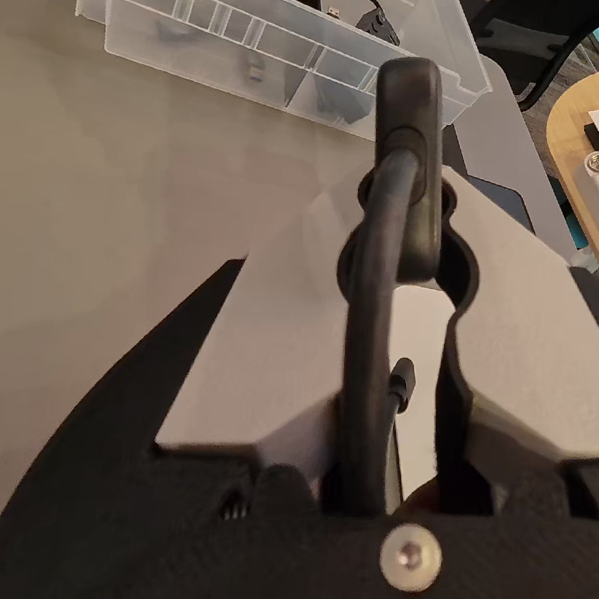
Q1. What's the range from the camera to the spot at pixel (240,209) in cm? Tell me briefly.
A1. The depth is 34.9 centimeters.

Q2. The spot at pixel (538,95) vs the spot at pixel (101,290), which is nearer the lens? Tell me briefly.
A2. The spot at pixel (101,290), it seems.

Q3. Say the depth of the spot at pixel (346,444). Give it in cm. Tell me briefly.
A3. About 7.2 centimeters from the camera.

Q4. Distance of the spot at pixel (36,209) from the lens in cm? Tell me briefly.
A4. 29.8 centimeters, roughly.

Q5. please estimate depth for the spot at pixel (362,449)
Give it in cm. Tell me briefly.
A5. Close to 7.1 centimeters.

